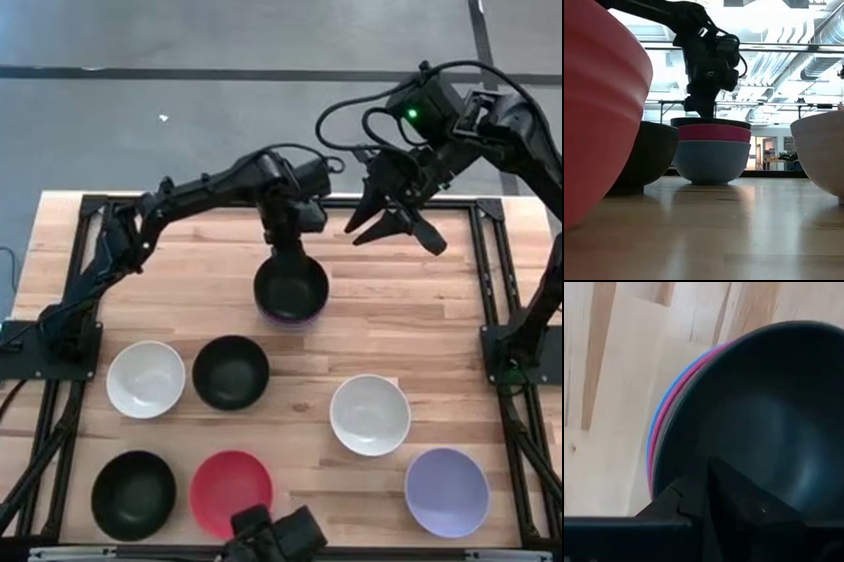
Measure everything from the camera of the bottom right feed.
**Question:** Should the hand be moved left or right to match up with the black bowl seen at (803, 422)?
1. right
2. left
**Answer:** 1. right

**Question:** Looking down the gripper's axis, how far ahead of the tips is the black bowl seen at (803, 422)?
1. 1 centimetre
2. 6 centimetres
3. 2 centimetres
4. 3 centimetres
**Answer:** 2. 6 centimetres

